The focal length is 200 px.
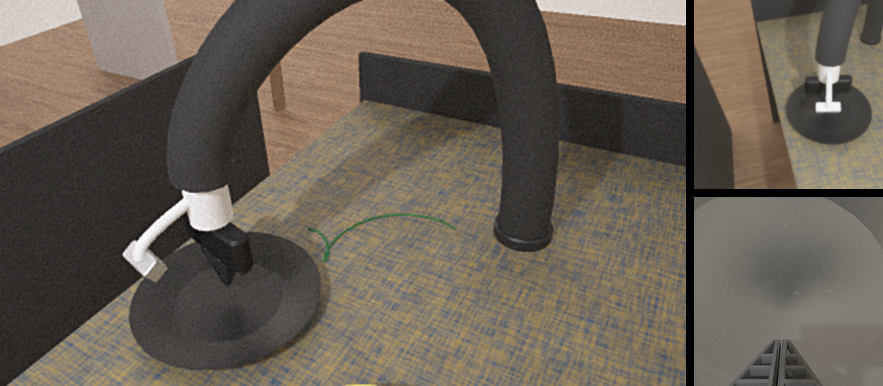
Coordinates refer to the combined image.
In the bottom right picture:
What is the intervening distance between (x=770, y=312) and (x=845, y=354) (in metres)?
0.069

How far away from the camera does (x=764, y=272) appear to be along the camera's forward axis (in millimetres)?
122

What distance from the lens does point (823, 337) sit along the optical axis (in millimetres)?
146

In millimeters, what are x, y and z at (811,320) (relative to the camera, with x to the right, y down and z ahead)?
(17, 20, 138)

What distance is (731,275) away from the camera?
0.124 metres

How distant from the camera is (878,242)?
10.9 cm

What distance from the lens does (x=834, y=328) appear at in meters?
0.141

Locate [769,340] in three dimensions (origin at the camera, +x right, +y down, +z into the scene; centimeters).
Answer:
(-1.5, 3.8, 15.0)

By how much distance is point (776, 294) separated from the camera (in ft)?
0.423

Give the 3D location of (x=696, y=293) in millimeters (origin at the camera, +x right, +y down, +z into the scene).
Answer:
(-61, 1, 132)

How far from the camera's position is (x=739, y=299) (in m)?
0.132

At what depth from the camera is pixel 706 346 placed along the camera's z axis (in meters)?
0.157

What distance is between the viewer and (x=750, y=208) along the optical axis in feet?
0.339

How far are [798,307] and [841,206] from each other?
6.7 cm

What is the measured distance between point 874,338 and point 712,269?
0.401 ft

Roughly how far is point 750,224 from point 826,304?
69 mm
